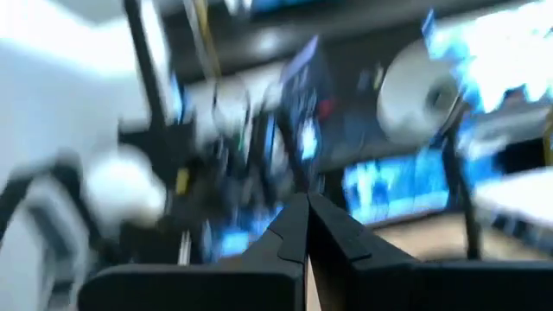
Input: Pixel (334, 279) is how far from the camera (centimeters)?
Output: about 7 centimeters
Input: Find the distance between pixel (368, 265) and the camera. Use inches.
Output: about 2 inches
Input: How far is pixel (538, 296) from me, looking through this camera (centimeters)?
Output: about 4 centimeters
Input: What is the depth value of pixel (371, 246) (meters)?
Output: about 0.06 meters
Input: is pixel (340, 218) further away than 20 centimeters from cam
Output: no
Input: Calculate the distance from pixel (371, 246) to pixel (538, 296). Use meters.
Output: about 0.03 meters
